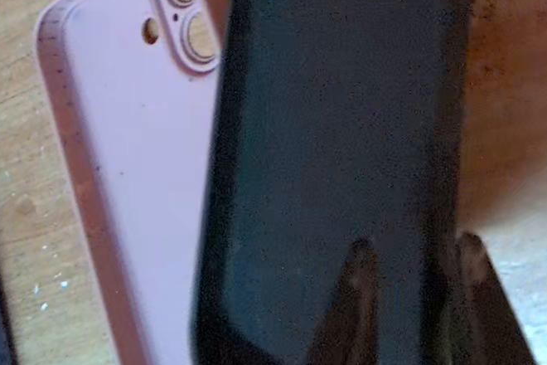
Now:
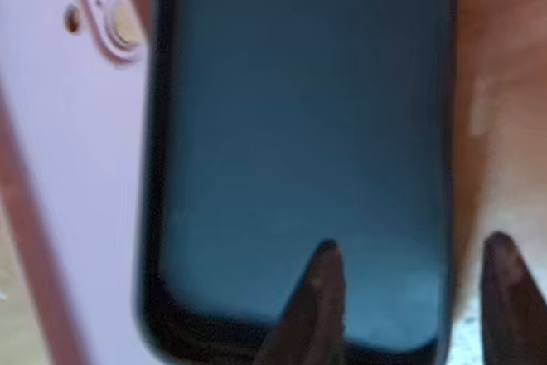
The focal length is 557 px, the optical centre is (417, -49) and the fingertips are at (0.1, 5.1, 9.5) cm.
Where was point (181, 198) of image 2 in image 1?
[240, 206]
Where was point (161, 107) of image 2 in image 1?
[226, 120]
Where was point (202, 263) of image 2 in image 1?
[255, 273]
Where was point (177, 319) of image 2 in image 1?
[228, 344]
